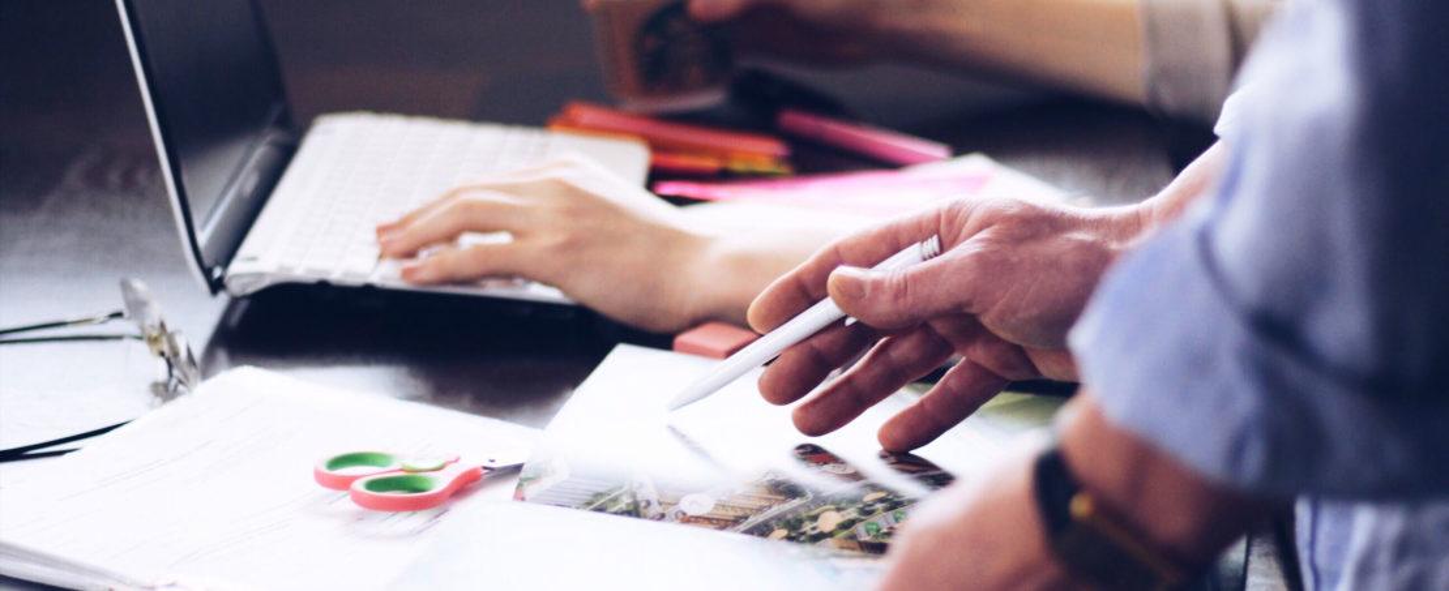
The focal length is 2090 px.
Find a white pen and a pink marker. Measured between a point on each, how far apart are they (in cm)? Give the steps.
White pen: at (790, 332), depth ≈ 104.9 cm
Pink marker: at (863, 138), depth ≈ 148.5 cm
Difference across the image ≈ 14.6 cm
Depth difference = 148.5 - 104.9 = 43.6 cm
Total distance = √(difference across the image² + depth difference²) = √(14.6² + 43.6²) = 46.0 cm
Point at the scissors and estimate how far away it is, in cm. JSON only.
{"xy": [406, 476], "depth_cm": 101.3}
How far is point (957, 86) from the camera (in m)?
1.64
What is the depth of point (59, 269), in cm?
129.3
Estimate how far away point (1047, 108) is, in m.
1.59
